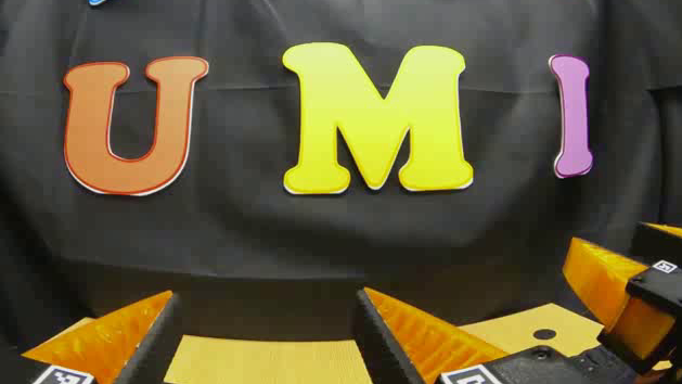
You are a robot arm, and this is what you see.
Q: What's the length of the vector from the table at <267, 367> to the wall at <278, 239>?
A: ~12.2 inches.
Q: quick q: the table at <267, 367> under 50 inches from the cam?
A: Yes.
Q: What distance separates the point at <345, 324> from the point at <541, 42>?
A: ~31.7 inches.
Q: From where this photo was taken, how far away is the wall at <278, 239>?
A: ~24.5 inches.
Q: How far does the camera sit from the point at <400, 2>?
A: ~25.8 inches.
